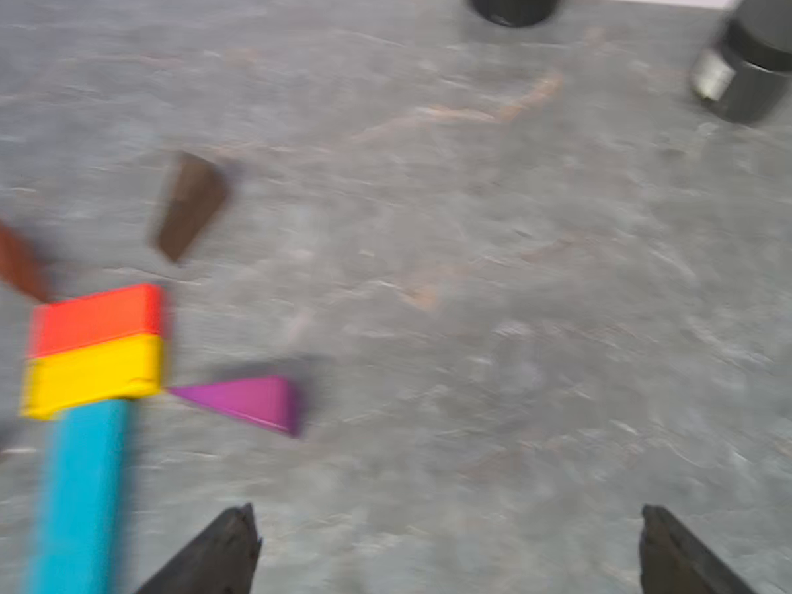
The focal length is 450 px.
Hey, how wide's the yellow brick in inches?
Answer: About 1.2 in
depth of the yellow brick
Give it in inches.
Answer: About 9.3 in
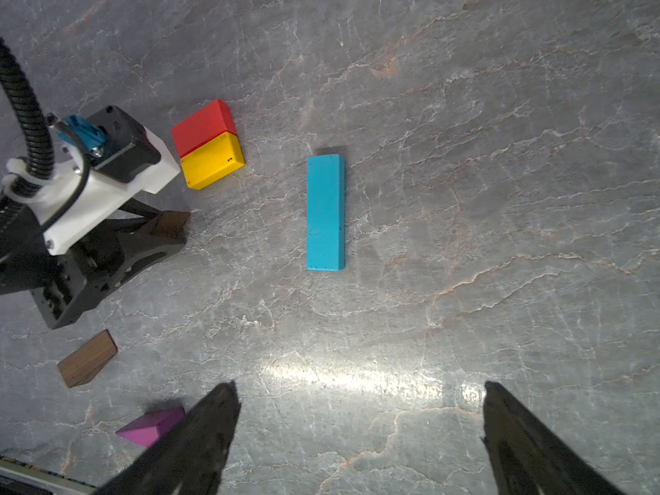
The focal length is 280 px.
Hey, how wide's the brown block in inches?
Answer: About 1.3 in
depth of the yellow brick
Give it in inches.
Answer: About 10.1 in
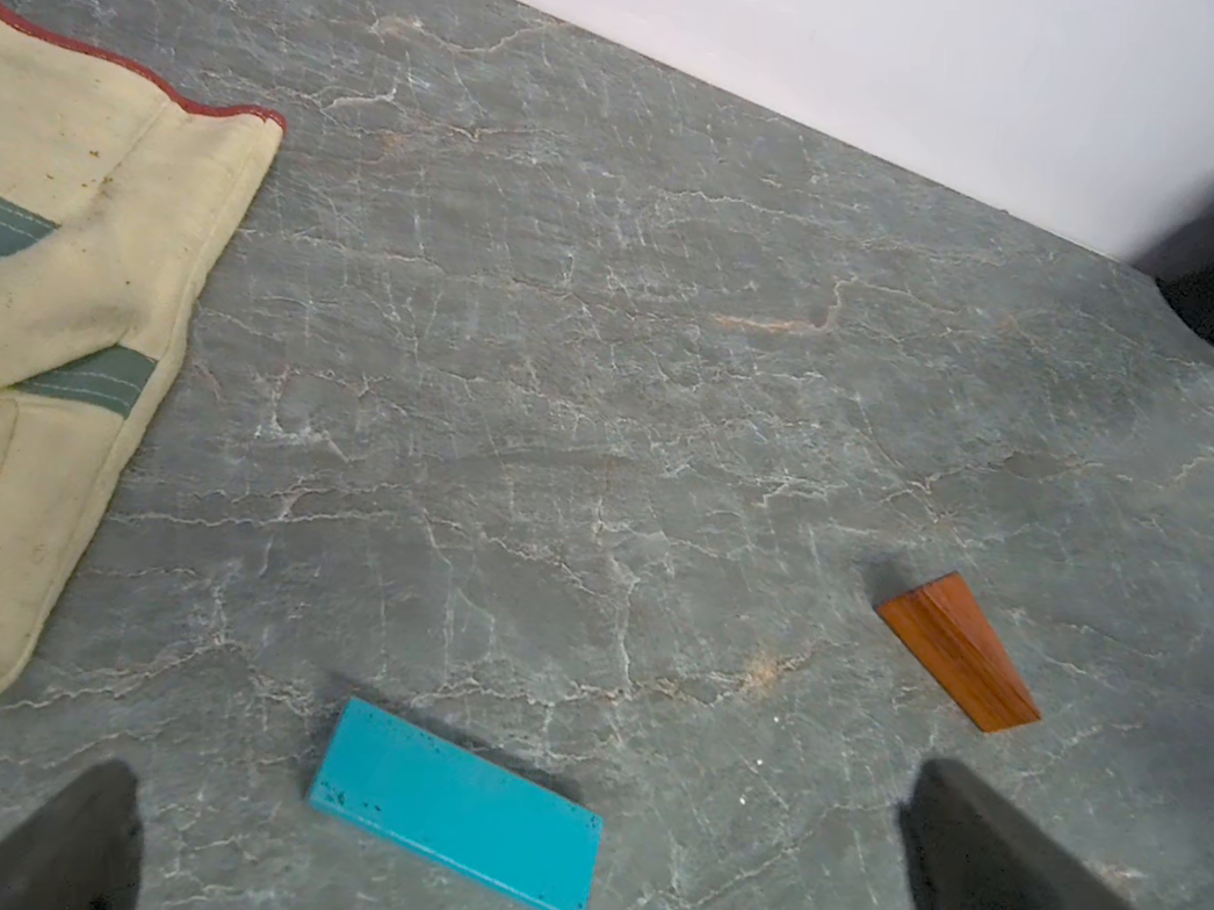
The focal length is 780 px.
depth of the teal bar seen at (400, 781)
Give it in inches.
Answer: About 9.4 in
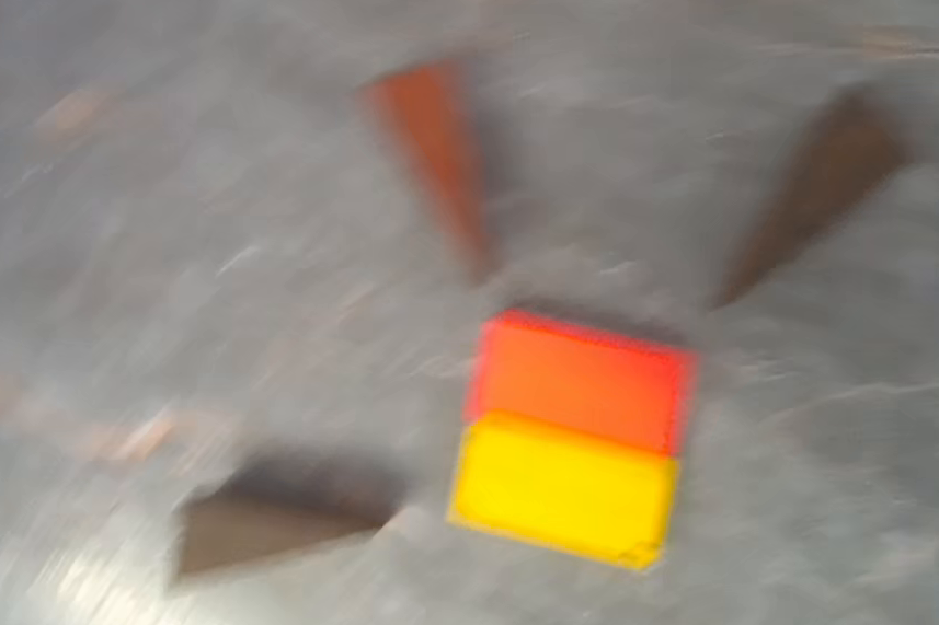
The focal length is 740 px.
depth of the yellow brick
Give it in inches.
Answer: About 8.5 in
